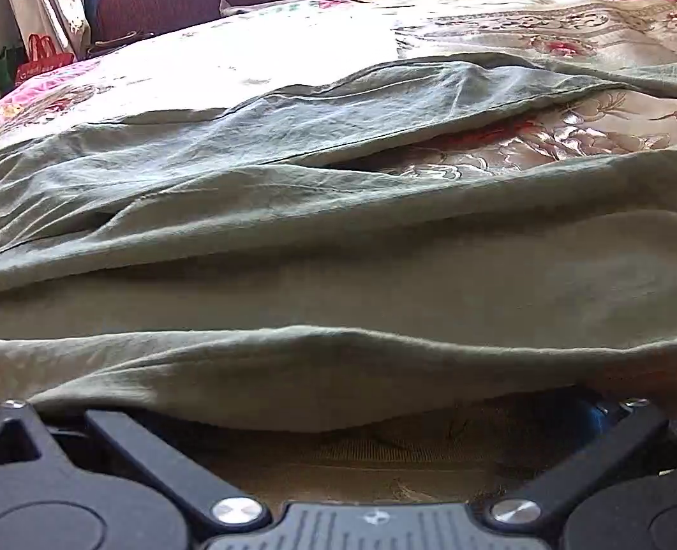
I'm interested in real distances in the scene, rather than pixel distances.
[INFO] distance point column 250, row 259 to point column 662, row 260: 13.9 cm
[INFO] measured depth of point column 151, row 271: 16.4 cm
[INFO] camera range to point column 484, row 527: 5.9 cm
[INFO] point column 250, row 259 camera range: 15.9 cm
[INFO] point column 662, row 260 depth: 13.1 cm
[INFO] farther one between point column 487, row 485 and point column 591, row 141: point column 591, row 141
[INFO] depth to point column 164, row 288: 15.8 cm
